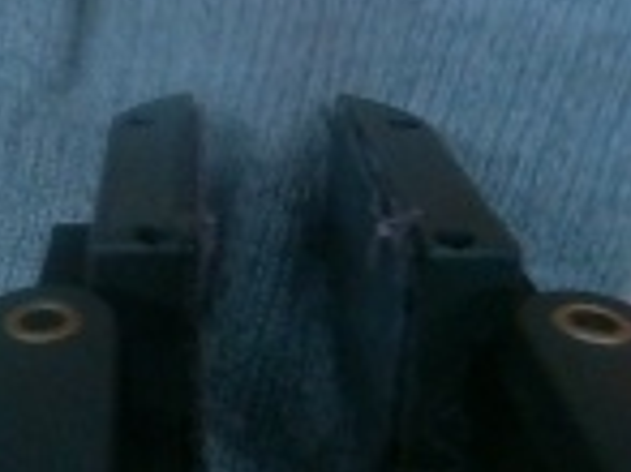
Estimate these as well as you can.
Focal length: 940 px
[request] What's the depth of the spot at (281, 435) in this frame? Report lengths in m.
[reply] approximately 0.090 m
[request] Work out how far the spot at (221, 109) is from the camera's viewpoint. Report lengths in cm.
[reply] approximately 10.1 cm
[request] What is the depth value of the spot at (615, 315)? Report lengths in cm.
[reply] approximately 7.5 cm
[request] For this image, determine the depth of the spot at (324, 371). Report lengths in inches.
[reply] approximately 3.7 in
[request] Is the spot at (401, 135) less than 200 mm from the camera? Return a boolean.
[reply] true
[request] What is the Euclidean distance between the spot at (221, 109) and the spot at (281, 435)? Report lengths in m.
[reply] approximately 0.035 m
